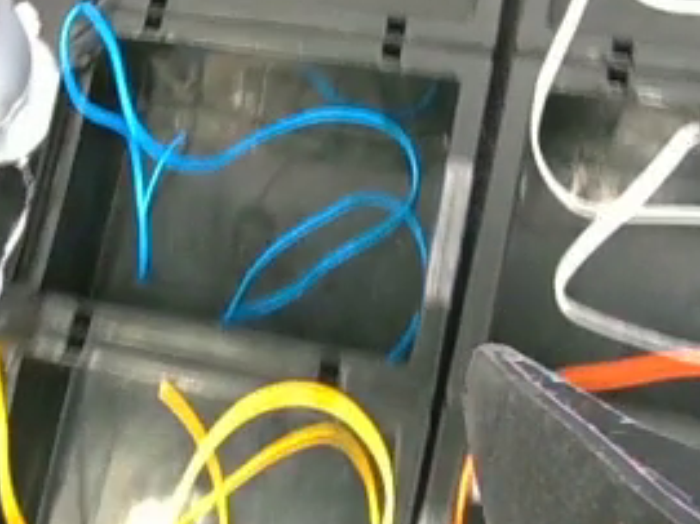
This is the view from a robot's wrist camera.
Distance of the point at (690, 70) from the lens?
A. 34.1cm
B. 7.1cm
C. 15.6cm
A. 34.1cm
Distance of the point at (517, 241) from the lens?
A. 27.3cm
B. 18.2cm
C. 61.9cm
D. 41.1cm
D. 41.1cm
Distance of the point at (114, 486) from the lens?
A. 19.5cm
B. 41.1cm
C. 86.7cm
B. 41.1cm
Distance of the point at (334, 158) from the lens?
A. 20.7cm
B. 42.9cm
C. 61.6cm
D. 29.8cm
B. 42.9cm
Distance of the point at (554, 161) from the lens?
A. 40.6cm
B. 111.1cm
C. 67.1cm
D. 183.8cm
A. 40.6cm
